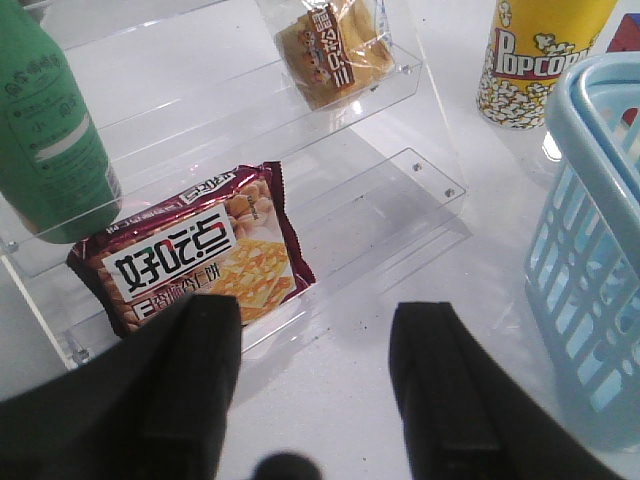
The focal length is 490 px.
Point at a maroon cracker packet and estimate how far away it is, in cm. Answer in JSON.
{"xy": [223, 239], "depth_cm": 33.0}
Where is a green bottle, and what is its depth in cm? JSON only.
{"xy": [58, 180], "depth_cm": 28.8}
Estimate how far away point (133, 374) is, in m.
0.080
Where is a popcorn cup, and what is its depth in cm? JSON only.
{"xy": [538, 37], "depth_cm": 47.1}
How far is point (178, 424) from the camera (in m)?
0.078
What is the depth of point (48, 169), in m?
0.280
